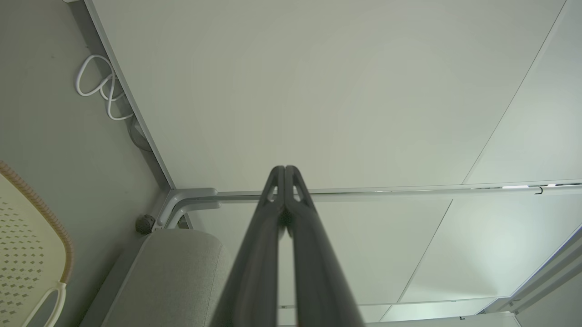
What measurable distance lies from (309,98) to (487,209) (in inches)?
37.66

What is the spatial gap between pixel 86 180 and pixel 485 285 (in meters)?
2.17

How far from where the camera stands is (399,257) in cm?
118.8

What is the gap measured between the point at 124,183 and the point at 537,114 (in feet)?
4.57

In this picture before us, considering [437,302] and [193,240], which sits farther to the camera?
[437,302]

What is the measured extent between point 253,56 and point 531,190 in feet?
4.03

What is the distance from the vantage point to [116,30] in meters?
0.55

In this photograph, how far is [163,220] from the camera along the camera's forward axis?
813 mm

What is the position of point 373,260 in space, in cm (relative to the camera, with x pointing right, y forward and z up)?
(44.4, 120.4, -56.9)

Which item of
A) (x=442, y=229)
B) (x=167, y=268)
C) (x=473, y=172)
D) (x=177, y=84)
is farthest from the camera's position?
(x=442, y=229)

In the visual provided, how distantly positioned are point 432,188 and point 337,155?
43.9 centimetres

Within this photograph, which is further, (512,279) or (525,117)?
(512,279)

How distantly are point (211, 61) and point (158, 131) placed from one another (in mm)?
309

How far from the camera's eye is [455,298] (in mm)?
1518

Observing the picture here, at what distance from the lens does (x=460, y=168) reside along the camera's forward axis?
2.754 ft

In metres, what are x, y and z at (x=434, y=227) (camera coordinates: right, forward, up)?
(0.676, 1.036, -0.334)

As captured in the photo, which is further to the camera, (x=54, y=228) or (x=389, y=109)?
(x=389, y=109)

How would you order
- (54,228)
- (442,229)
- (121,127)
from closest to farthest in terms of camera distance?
(54,228) < (121,127) < (442,229)

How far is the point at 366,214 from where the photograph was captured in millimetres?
983

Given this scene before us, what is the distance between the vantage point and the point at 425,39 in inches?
22.75

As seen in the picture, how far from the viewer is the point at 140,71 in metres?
0.61

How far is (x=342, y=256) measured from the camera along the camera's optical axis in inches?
46.28

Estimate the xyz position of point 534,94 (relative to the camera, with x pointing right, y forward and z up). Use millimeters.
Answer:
(770, 669, 199)
